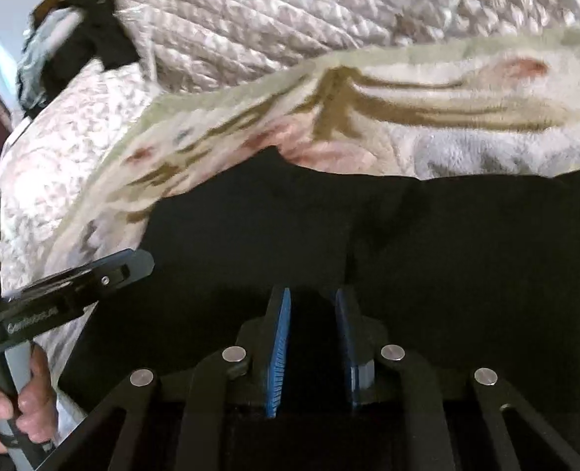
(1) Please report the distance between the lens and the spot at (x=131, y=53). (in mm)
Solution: About 477 mm
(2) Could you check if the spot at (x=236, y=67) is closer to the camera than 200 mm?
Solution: No
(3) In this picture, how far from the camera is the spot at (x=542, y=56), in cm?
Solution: About 18.3 cm
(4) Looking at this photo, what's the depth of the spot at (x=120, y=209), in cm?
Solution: About 32.7 cm
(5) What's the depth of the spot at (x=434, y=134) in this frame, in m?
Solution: About 0.189 m
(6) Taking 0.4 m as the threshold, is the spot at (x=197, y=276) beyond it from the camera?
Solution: No
